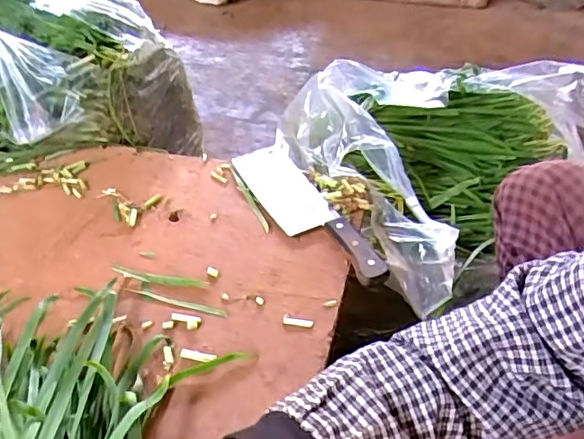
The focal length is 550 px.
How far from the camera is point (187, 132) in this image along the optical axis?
3.202ft

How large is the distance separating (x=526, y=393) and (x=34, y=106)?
70.2cm

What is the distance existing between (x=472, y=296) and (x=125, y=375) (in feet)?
1.419

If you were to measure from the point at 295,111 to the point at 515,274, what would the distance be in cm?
56.2

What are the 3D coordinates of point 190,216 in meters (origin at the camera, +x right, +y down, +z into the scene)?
(-0.121, -0.004, 0.653)

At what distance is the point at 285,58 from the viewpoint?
2018 mm

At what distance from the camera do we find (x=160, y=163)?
762mm

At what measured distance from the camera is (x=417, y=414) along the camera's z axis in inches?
12.88

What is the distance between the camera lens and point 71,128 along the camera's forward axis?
80.0cm

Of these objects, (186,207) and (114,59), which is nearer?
(186,207)

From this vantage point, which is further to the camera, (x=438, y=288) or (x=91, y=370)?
(x=438, y=288)

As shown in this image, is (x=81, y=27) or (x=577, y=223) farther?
(x=81, y=27)

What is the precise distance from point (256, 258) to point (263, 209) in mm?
85

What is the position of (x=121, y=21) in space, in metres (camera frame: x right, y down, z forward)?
(-0.268, -0.313, 0.861)

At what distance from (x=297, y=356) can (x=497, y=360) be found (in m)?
0.201

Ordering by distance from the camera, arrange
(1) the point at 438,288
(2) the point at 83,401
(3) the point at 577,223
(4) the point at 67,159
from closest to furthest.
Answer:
(2) the point at 83,401, (3) the point at 577,223, (1) the point at 438,288, (4) the point at 67,159

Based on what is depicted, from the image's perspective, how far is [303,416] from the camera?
0.310 m

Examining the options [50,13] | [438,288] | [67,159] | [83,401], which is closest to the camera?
[83,401]

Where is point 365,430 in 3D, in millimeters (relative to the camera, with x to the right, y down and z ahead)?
(41, 117, 304)

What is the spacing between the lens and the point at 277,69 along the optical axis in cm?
194.4

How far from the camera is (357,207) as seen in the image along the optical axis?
0.648 metres

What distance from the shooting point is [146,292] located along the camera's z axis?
1.834 ft

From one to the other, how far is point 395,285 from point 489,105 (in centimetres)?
39.9
